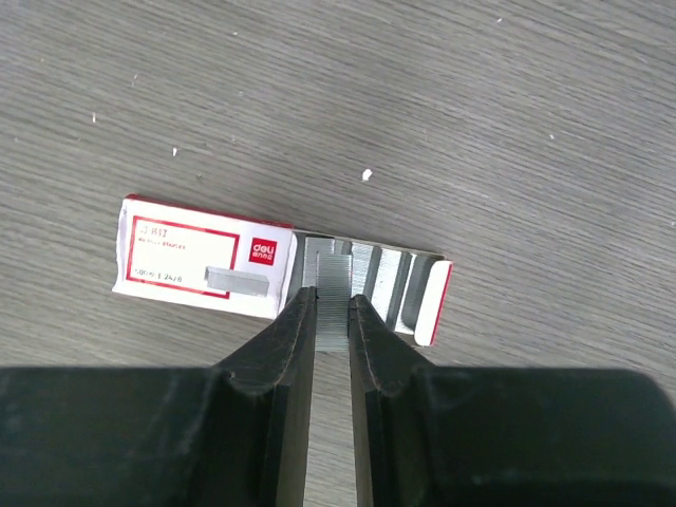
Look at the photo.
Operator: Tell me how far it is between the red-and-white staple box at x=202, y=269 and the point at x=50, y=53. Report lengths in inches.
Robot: 4.2 inches
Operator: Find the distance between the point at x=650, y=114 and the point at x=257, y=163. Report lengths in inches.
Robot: 6.7 inches
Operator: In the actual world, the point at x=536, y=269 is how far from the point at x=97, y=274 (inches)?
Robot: 7.6 inches
